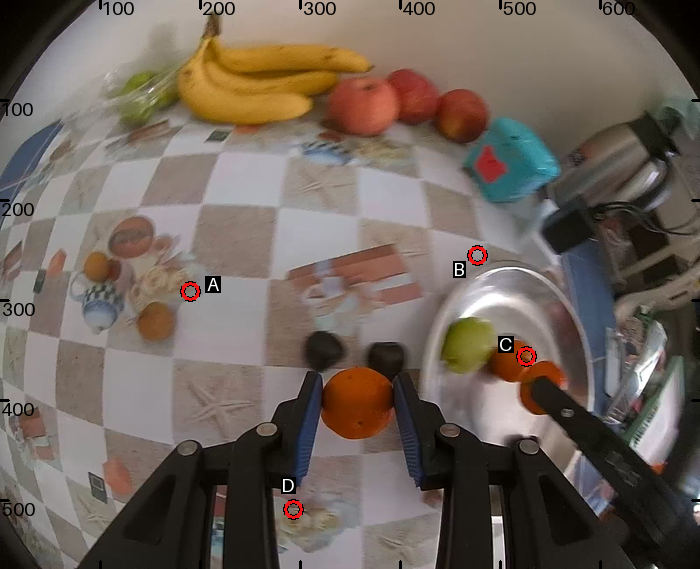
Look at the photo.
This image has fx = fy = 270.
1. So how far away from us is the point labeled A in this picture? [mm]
The camera is 169 mm from the point labeled A.
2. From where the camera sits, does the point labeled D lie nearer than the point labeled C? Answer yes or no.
Yes.
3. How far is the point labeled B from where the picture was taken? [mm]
Maybe 245 mm.
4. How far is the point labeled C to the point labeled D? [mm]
roughly 215 mm
